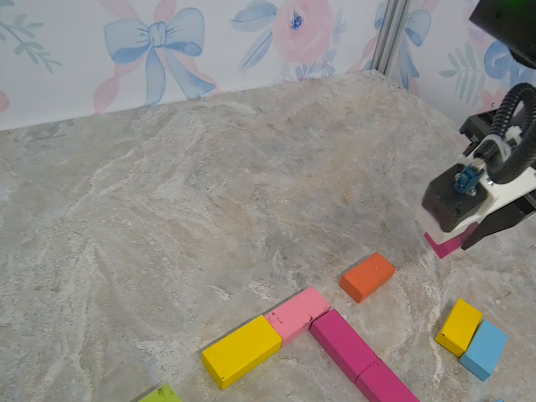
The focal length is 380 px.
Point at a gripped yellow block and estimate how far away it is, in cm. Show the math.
Location: (243, 350)
Edges: (209, 373), (273, 327)
Apparent size = √((273 − 209)² + (373 − 327)²) = 79 px
Actual size ≈ 6.2 cm
Depth = focal length × actual size / apparent size = 380 × 6.2 / 79 = 29.8 cm
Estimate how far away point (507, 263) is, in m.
0.484
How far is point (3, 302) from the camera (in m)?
0.306
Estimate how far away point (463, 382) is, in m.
0.353
